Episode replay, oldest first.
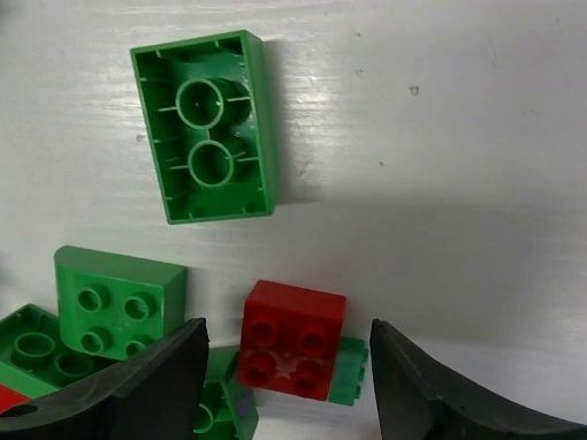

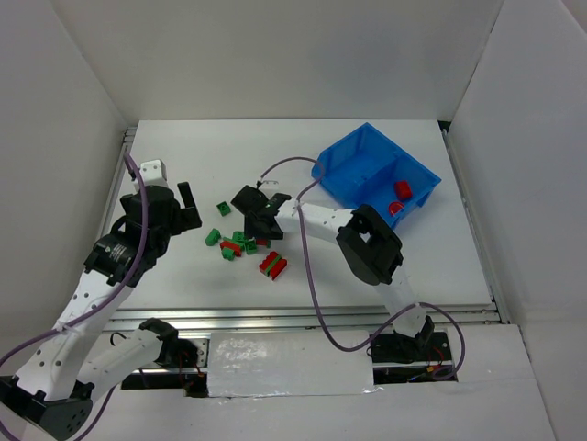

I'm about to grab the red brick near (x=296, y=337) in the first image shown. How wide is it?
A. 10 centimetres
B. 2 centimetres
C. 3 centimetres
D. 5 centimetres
C
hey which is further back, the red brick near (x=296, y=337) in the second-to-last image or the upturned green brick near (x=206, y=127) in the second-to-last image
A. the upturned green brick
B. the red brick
B
